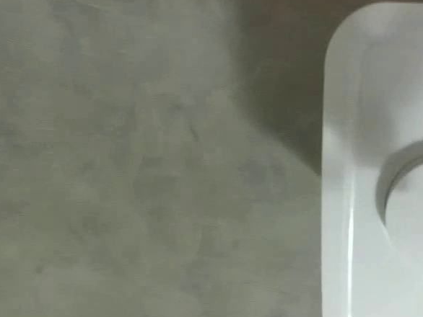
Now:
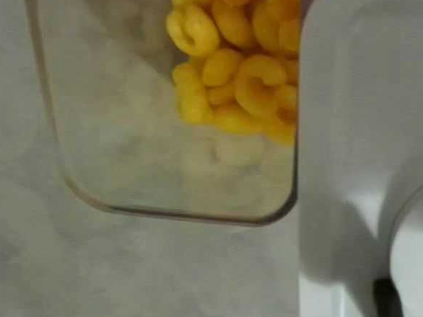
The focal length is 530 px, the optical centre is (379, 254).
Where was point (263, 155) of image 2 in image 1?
hidden
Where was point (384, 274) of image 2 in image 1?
moved
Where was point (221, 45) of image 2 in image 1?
hidden
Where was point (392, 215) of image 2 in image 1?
moved
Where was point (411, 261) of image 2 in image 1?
moved
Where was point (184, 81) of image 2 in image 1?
hidden
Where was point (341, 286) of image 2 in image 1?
out of view
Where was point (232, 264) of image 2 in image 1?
out of view
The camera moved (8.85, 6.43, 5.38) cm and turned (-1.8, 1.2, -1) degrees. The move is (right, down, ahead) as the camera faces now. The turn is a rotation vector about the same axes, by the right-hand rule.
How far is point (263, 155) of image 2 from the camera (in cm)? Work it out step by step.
Same point in image 1: hidden, so can't triangulate
Depth by eye: about 37.5 cm
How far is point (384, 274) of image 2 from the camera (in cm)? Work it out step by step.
Same point in image 1: it moved, so can't triangulate
Depth by eye: about 17.1 cm
